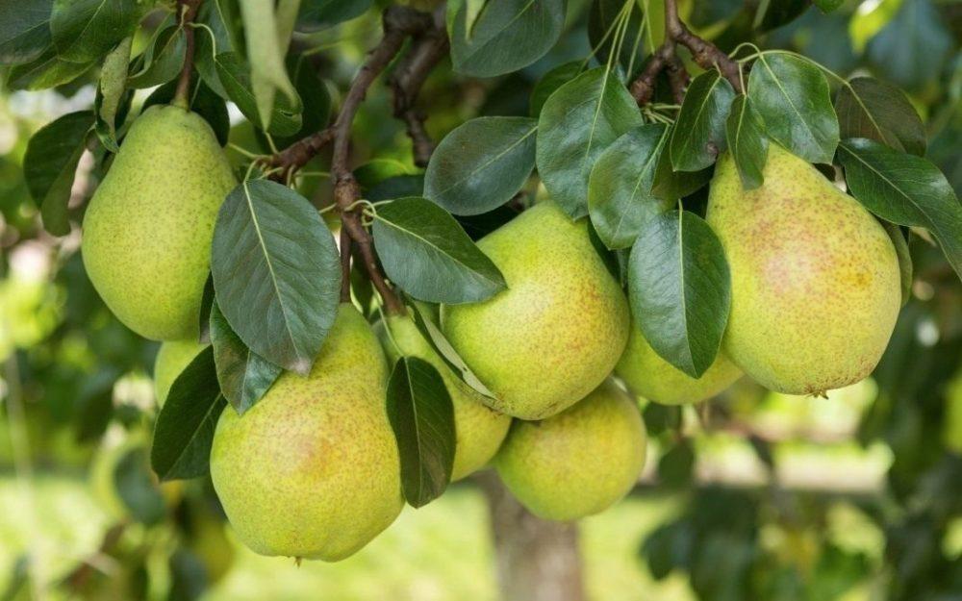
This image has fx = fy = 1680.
Give an estimate of the distance between the dark green leaf at 276,272 and the ripe pear at 315,453. In millimetres, please.
68 mm
what length is the dark green leaf at 276,272
In millimetres, please.
73 mm
How wide must the gripper open to fit around the ripe pear at 315,453, in millimetres?
72 mm
what depth is the ripe pear at 315,453 at
In millimetres, please.
620 mm
For my lab report, what is the width of the dark green leaf at 276,272, in millimetres?
47 mm
In this picture, how far from the camera is the dark green leaf at 276,272, in millimetres?
619 mm
